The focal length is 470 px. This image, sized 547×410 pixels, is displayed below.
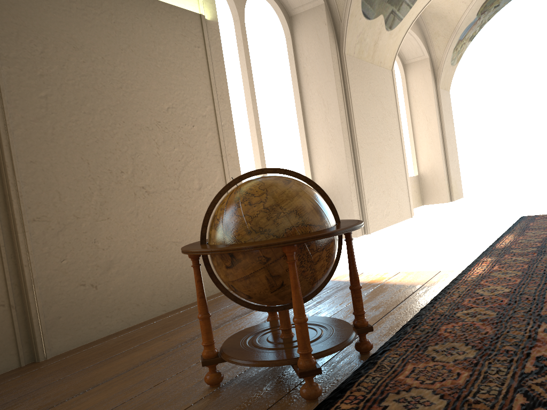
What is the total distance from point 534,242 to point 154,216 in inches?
208

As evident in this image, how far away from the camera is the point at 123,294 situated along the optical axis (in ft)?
17.5

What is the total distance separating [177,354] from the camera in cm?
411

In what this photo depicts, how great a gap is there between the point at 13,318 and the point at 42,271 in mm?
491

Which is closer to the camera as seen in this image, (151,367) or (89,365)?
(151,367)

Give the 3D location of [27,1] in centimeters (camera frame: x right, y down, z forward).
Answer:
(-246, -213, 474)

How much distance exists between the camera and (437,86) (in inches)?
678

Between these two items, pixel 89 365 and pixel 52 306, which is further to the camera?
pixel 52 306

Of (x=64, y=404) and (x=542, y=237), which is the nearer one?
(x=64, y=404)

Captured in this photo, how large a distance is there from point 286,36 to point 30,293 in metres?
8.50

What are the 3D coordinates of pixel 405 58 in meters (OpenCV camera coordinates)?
(4.78, -5.65, 17.19)

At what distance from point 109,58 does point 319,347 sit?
423 cm

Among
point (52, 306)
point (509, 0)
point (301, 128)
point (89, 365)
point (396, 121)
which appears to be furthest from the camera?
point (509, 0)

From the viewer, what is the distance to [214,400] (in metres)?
3.04

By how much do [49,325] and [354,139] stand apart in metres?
7.95

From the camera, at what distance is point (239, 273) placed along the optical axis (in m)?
2.99

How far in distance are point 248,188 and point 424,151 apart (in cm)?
1550

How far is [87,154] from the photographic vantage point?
5.13m

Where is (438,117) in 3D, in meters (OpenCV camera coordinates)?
(6.00, -3.53, 17.18)

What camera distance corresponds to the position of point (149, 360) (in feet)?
13.3

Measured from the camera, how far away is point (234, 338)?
3506 mm

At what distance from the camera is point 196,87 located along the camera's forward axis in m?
6.64

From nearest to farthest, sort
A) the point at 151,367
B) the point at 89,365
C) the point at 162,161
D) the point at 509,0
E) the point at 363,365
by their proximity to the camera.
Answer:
the point at 363,365
the point at 151,367
the point at 89,365
the point at 162,161
the point at 509,0
